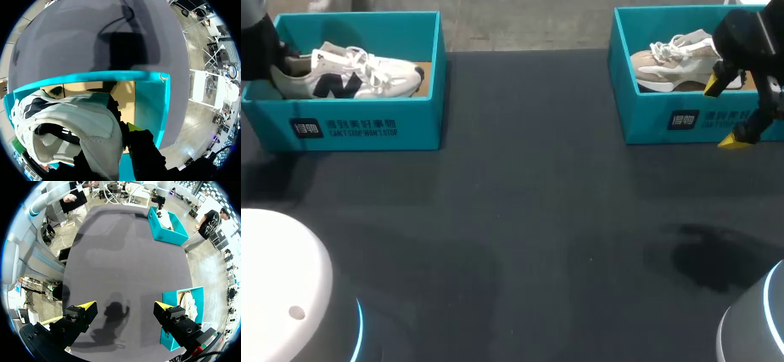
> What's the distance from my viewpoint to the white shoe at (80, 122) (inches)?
2.4
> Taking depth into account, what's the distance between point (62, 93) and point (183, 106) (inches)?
17.1
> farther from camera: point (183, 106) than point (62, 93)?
yep
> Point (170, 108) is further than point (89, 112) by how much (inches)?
6.2
